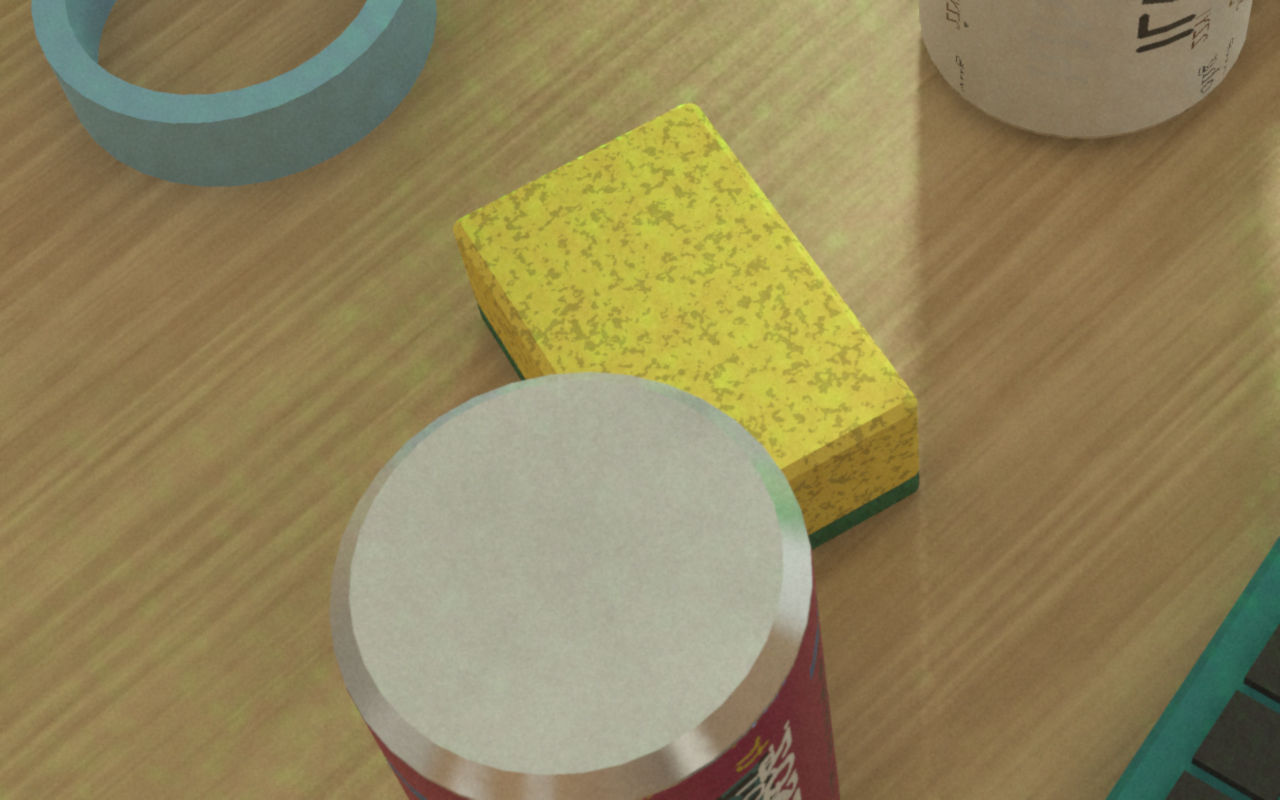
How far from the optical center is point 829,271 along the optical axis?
1.620ft

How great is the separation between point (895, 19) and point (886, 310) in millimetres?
81

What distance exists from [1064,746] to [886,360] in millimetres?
81

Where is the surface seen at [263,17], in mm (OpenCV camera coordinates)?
(-92, -93, 551)

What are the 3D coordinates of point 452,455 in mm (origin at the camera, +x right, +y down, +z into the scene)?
(-29, 9, 352)

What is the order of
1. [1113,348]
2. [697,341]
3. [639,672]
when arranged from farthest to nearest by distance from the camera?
1. [1113,348]
2. [697,341]
3. [639,672]

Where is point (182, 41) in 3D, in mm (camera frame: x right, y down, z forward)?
(-111, -87, 551)

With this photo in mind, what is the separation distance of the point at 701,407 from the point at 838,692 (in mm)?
110

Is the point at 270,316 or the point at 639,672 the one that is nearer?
the point at 639,672

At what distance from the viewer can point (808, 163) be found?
51.0cm

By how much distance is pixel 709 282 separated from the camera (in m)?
0.454

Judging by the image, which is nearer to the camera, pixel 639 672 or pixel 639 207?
pixel 639 672

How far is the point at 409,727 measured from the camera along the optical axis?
33.0 centimetres

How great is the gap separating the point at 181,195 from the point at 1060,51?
0.667ft

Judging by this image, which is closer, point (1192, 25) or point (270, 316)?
point (1192, 25)

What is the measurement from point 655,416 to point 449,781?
65 millimetres

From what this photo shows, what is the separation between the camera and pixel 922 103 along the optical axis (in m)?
0.514

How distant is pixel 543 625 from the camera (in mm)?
335

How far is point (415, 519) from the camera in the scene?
1.139 ft

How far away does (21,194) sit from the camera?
0.532 metres

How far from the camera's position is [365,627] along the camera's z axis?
13.34 inches

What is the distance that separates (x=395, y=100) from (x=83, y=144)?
0.249ft

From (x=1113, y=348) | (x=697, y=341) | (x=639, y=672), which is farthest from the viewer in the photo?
(x=1113, y=348)
